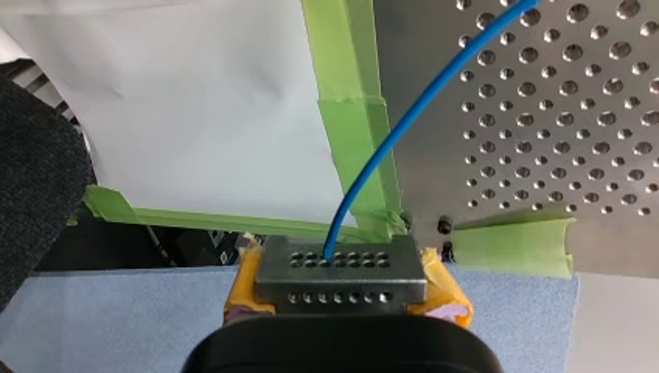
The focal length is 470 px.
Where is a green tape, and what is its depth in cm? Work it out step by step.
Pixel: (519, 249)
Opposite edges: (454, 248), (564, 248)
Apparent size = 564 − 454 = 110 px
True size ≈ 7.4 cm
Distance = focal length × true size / apparent size = 470 × 7.4 / 110 = 31.6 cm
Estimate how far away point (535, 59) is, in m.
0.236
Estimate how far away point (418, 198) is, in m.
0.333
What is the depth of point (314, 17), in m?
0.254
